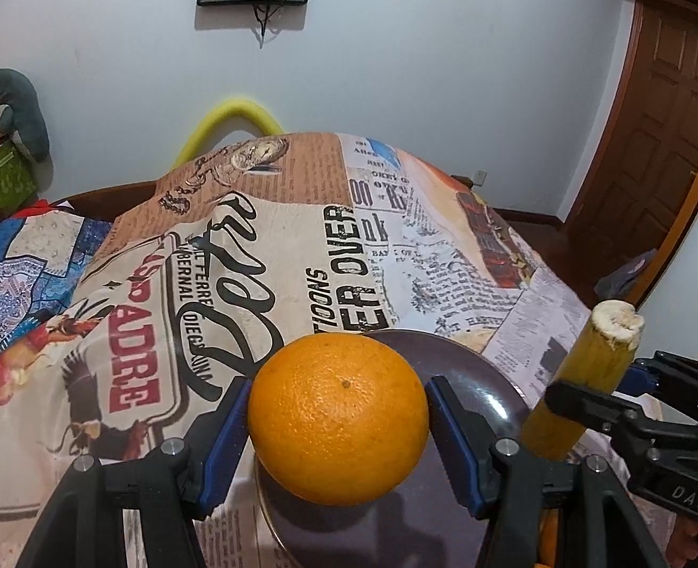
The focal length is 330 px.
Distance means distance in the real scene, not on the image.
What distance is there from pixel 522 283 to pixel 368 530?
344mm

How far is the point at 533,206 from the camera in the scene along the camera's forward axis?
1.934 m

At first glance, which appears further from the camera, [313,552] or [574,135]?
[574,135]

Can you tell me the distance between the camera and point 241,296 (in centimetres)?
28.9

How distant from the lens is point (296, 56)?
1.038 meters

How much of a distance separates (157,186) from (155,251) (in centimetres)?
38.3

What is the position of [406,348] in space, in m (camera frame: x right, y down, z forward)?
(0.043, 0.047, 0.237)

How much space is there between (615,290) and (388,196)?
158.4cm

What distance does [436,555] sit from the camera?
0.134m

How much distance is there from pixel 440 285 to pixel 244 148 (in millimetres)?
387

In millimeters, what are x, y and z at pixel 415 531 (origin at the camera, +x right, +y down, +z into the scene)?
(40, 142, 147)

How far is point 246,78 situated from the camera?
1.045 m

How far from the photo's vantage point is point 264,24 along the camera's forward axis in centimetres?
91.2

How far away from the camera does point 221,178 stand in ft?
1.468

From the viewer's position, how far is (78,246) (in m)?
0.553

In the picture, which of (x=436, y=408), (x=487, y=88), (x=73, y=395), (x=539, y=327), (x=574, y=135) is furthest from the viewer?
(x=574, y=135)

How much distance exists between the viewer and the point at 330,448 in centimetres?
8.5

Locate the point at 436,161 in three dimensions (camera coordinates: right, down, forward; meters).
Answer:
(0.445, -0.622, 1.538)

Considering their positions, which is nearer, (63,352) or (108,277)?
(63,352)

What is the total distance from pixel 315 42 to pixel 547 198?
178.2cm

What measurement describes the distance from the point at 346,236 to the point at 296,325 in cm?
15.7

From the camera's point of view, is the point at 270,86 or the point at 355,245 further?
the point at 270,86

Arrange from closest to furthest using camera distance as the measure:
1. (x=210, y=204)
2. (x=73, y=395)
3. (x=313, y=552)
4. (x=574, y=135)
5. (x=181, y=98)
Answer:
(x=313, y=552), (x=73, y=395), (x=210, y=204), (x=181, y=98), (x=574, y=135)
